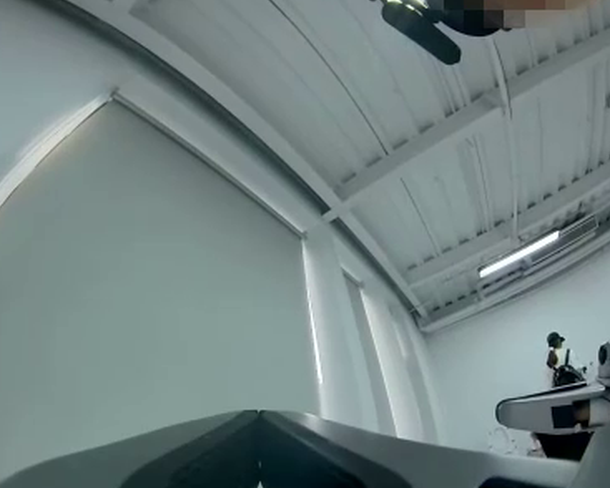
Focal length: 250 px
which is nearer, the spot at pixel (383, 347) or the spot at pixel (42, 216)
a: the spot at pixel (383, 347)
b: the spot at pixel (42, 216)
b
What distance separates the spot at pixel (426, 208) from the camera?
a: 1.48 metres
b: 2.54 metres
b
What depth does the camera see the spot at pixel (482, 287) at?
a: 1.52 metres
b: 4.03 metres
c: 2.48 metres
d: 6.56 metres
b
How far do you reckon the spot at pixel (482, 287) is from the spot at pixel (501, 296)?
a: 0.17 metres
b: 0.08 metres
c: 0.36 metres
c
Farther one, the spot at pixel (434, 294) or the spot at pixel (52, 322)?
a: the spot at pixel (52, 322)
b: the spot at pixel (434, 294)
b
